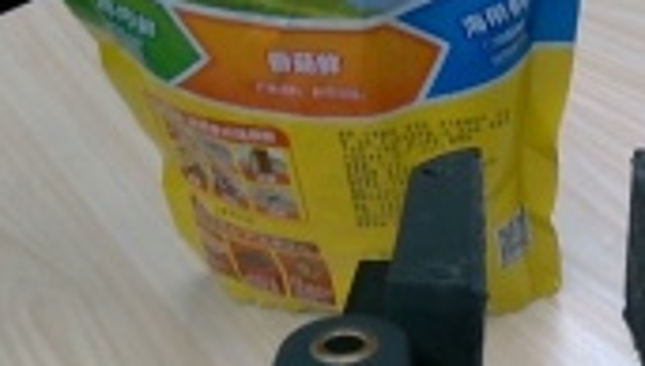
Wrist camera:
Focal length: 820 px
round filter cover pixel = Not in view
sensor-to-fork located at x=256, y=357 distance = Not in this picture
